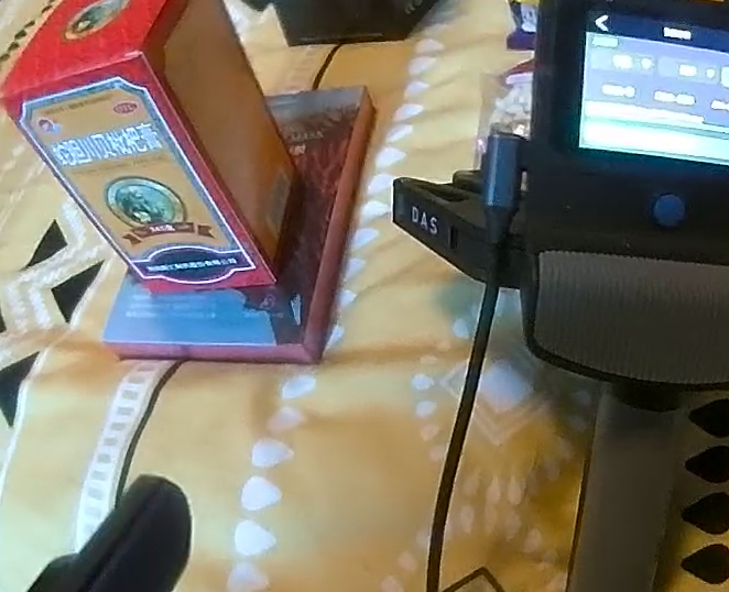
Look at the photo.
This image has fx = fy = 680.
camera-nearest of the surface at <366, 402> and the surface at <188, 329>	surface at <366, 402>
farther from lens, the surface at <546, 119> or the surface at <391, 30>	surface at <391, 30>
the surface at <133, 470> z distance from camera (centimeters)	29.6
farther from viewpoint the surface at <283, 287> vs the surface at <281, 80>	surface at <281, 80>
